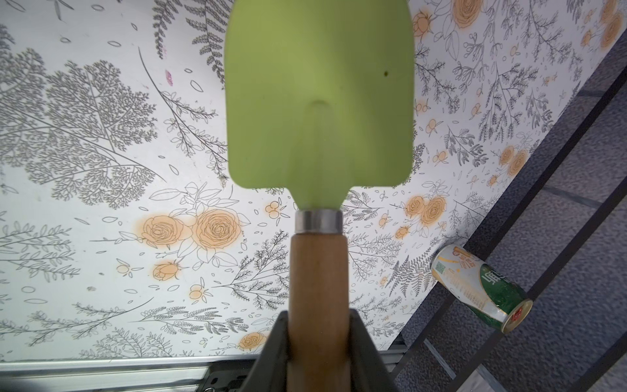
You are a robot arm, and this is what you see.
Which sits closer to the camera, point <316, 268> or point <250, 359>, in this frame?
point <316, 268>
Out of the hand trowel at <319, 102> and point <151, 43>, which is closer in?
the hand trowel at <319, 102>
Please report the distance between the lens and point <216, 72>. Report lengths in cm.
15.3 cm
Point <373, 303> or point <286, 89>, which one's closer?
point <286, 89>
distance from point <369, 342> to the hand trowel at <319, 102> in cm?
7.9 cm
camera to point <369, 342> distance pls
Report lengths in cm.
7.4 cm
